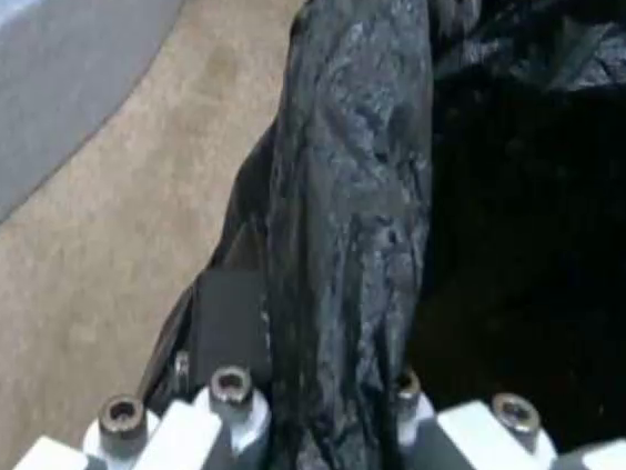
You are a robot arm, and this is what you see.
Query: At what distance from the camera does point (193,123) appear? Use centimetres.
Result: 66.8 cm
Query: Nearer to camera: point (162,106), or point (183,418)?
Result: point (183,418)
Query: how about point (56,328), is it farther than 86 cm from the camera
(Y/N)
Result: N
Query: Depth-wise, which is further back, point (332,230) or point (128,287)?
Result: point (128,287)
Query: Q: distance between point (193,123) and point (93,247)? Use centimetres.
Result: 18.9 cm
